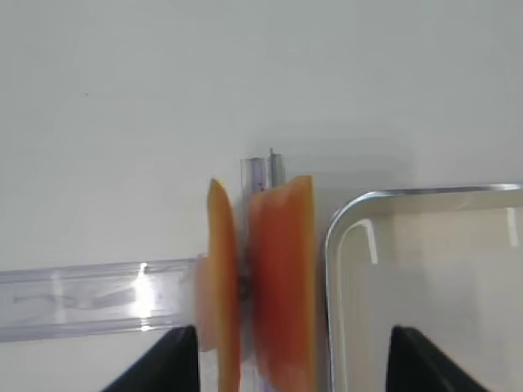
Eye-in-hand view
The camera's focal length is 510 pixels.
<question>how much do we shift the wrist sideways to center the fingers on the white tray at (506, 271)
No need to be exact.</question>
<answer>12 cm to the right</answer>
<question>How far is the white tray at (506, 271) in front of your fingers, counting only the direction they point? No need to be exact.</question>
<answer>approximately 15 cm</answer>
